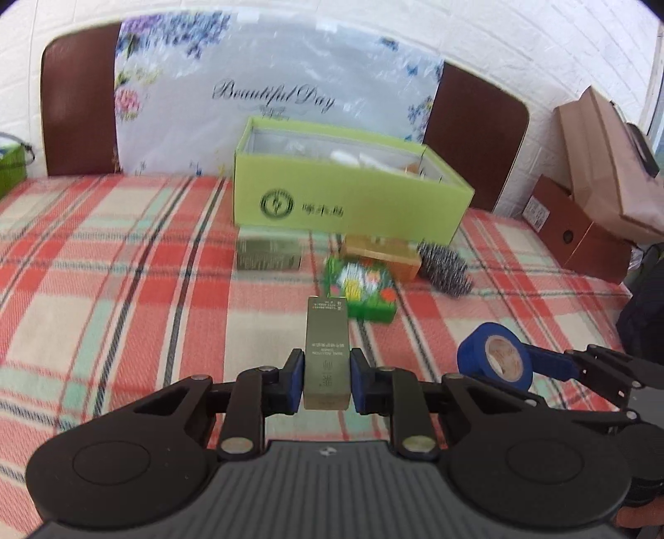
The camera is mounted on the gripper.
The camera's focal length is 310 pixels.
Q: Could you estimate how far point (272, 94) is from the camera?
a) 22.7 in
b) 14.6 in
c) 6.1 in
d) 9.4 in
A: b) 14.6 in
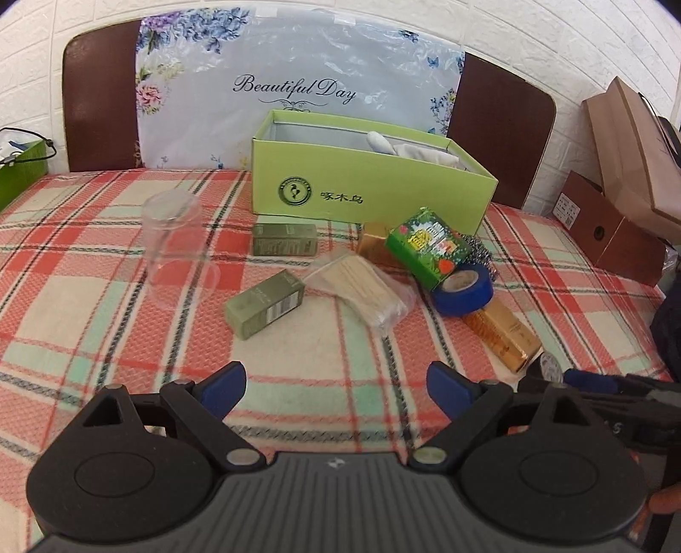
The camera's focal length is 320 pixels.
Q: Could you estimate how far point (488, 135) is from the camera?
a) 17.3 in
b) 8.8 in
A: a) 17.3 in
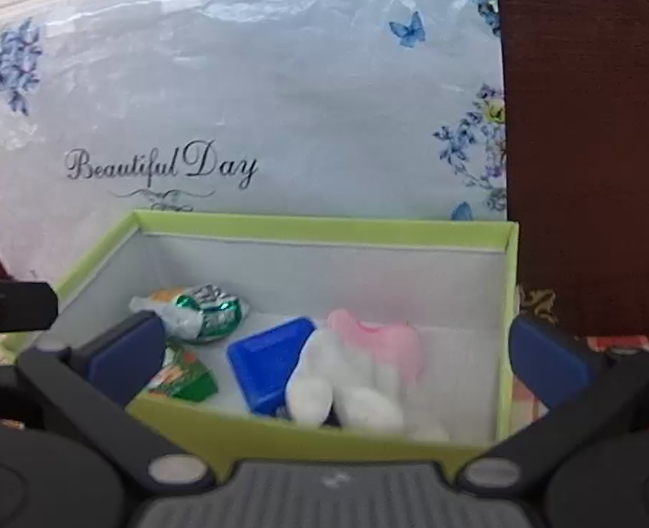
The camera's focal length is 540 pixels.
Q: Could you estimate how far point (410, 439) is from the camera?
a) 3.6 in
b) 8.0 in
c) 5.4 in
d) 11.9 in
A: b) 8.0 in
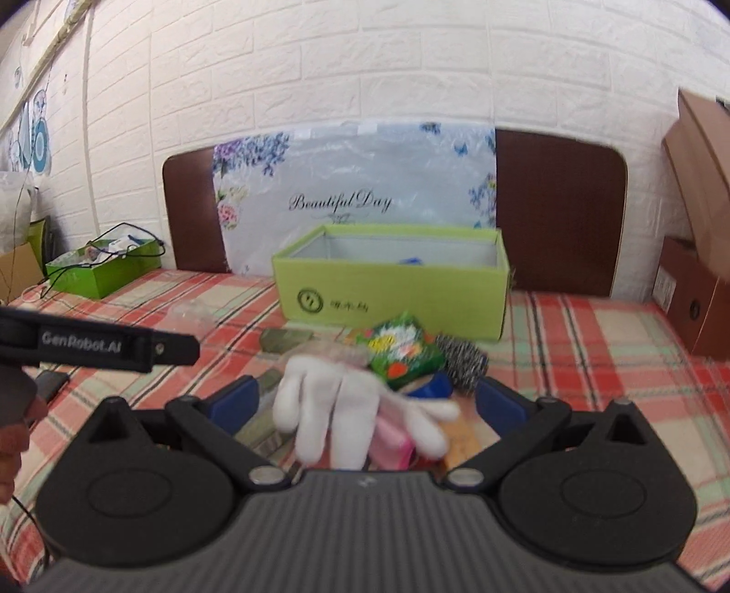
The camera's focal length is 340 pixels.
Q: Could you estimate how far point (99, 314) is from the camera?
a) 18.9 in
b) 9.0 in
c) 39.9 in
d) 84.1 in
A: a) 18.9 in
